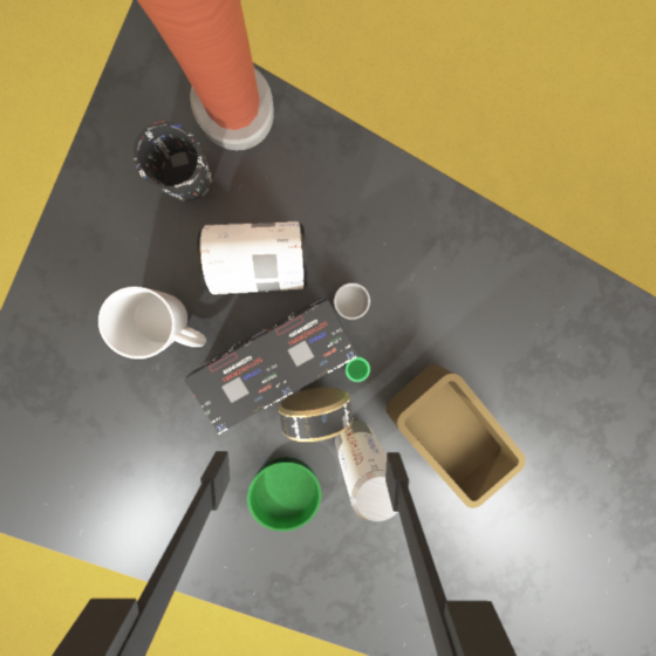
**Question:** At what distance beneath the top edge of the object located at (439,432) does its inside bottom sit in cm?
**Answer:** 4.1 cm

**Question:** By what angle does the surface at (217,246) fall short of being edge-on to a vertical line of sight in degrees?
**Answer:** 74°

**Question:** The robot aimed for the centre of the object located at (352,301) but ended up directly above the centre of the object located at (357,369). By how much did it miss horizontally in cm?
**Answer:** 8.5 cm

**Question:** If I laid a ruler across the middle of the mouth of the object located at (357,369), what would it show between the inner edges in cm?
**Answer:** 2.6 cm

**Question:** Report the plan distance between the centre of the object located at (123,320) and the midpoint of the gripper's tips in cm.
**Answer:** 17.7 cm

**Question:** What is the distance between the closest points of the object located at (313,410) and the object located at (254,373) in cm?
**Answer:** 1.5 cm

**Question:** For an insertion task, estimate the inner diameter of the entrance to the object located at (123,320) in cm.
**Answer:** 7.0 cm

